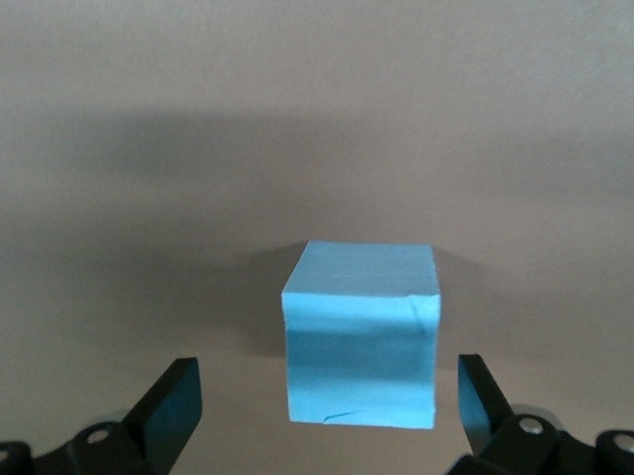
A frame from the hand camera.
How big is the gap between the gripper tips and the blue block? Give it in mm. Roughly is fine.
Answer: about 29 mm
